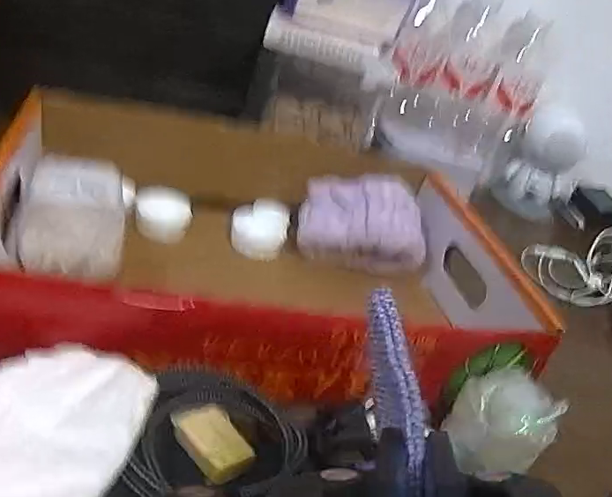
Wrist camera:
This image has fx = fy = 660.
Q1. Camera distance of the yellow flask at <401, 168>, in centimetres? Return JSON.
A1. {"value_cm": null}

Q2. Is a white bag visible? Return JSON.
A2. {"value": true}

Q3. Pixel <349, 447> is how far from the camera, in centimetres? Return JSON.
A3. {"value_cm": 32.1}

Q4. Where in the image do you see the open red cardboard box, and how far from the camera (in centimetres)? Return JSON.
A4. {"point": [245, 330], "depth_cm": 30.4}

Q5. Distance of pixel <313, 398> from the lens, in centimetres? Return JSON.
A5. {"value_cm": 33.8}

